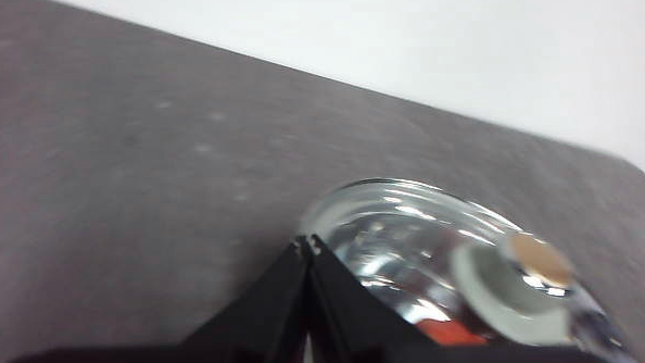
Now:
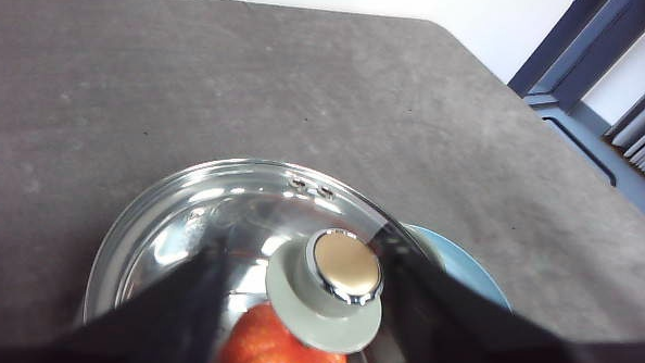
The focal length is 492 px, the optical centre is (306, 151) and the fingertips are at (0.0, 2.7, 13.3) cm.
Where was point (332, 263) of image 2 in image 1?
[525, 254]
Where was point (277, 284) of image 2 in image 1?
[468, 278]
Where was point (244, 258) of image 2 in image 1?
[409, 297]
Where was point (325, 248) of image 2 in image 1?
[518, 243]
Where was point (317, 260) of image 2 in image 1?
[512, 249]
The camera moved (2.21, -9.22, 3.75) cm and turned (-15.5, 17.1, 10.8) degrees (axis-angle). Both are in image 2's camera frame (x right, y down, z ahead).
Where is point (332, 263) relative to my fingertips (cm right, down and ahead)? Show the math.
In image 1: (525, 254)
Lens distortion: small
Without the rotation = (525, 254) rotated by (15.5, -17.1, -10.8) degrees = (366, 91)
Shift in y = 91 - 263 = -172 px
Pixels from centre = 91 - 151 = -60 px
Depth = (focal length · move down - pixels from centre · move ahead) / shift = (492 · (-9.22) - (-60) · 3.75) / (-172) = (-4536.24 - (-225)) / (-172) = -4311.24 / (-172) = 25.1 cm
Right of the camera = (x - centre x) · depth / focal length = (332 - 306) · 25.1 / 492 = 1.3 cm
Down from the camera = (y - centre y) · depth / focal length = (263 - 151) · 25.1 / 492 = 5.7 cm
Offset = (right, down, depth) - fingertips = (1.3, 5.7, 25.1) - (0.0, 2.7, 13.3) = (1.3, 3.0, 11.8) cm
Would the fingertips close on that exact spot? no
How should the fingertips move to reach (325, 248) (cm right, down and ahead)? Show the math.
In image 1: (518, 243)
Lens distortion: small
Without the rotation = (518, 243) rotated by (15.5, -17.1, -10.8) degrees = (359, 82)
Shift in y = 82 - 248 = -166 px
Pixels from centre = 82 - 151 = -69 px
Depth = (focal length · move down - pixels from centre · move ahead) / shift = (492 · (-9.22) - (-69) · 3.75) / (-166) = (-4536.24 - (-258.75)) / (-166) = -4277.49 / (-166) = 25.8 cm
Right of the camera = (x - centre x) · depth / focal length = (325 - 306) · 25.8 / 492 = 1.0 cm
Down from the camera = (y - centre y) · depth / focal length = (248 - 151) · 25.8 / 492 = 5.1 cm
Offset = (right, down, depth) - fingertips = (1.0, 5.1, 25.8) - (0.0, 2.7, 13.3) = (1.0, 2.4, 12.5) cm
Would the fingertips close on that exact spot? no
